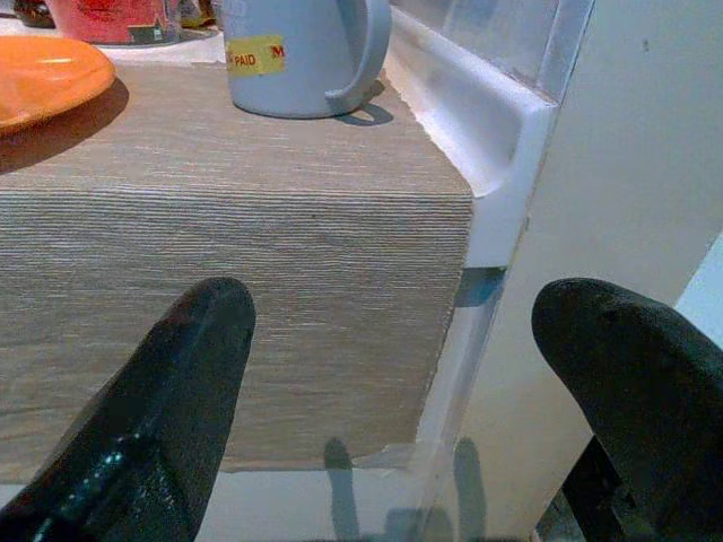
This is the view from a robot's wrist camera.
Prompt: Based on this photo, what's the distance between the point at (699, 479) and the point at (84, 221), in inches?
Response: It's about 7.5in.

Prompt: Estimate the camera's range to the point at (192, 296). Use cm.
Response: Close to 8.7cm.

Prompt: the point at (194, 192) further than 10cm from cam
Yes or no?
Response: Yes.

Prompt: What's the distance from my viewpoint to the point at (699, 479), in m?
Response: Around 0.061m.

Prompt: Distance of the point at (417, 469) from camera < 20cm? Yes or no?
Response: No.

